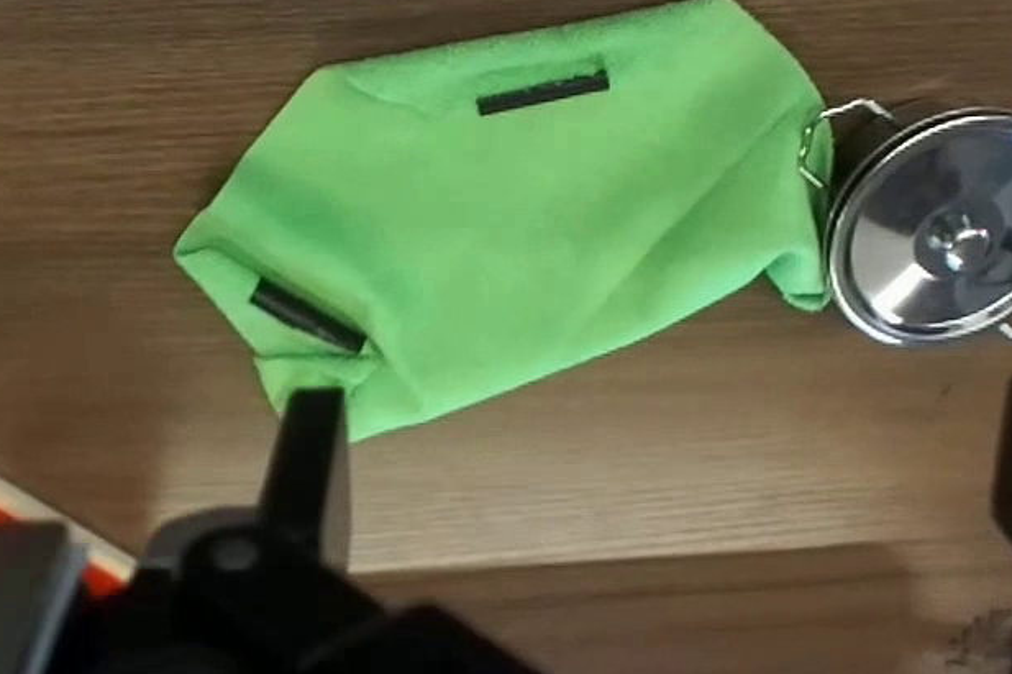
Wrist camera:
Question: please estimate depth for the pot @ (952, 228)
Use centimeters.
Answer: 44.0 centimeters

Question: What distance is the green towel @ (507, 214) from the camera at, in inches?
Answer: 18.2 inches

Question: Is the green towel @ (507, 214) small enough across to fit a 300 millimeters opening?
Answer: yep

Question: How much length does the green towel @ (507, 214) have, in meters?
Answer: 0.247 meters

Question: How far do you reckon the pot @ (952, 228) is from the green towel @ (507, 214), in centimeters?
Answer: 16.4 centimeters

